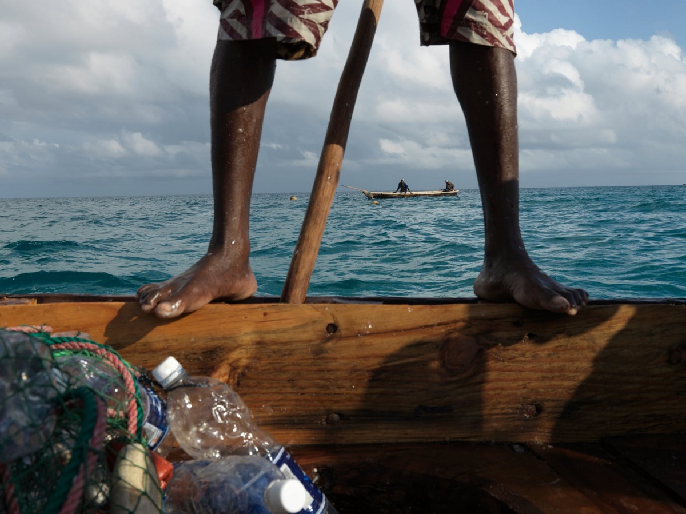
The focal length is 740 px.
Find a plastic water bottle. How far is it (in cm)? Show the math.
Position in the image: (116, 393)
Edge pixels: (58, 353), (172, 437)
Span in pixels = sqrt((172 - 58)^2 + (437 - 353)^2) = 142 px
Actual span: about 23.9 cm
Depth = focal length * actual span / span in pixels = 740 * 23.9 / 142 = 124.5 cm
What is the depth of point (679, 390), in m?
1.61
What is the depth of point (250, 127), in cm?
181.5
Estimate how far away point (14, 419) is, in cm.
106.1
